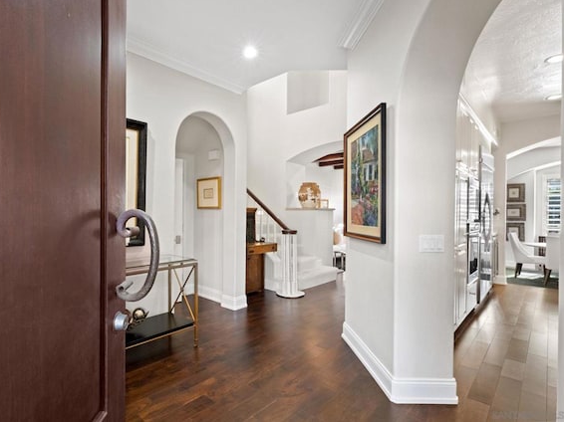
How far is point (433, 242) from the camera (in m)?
2.07
